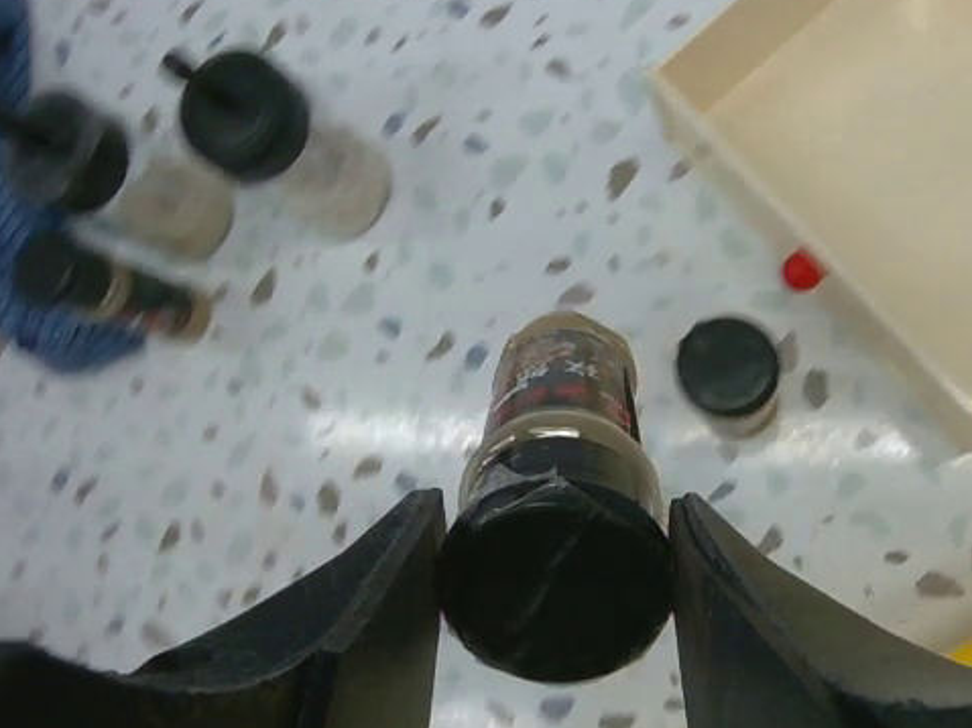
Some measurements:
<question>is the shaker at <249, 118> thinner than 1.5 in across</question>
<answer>no</answer>
